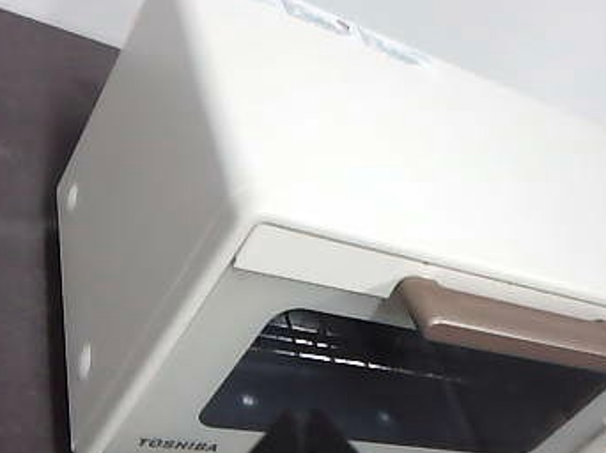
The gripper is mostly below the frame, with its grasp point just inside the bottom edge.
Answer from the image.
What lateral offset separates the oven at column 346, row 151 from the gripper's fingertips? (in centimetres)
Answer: right: 1.7
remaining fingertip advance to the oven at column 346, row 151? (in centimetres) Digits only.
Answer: 23.5
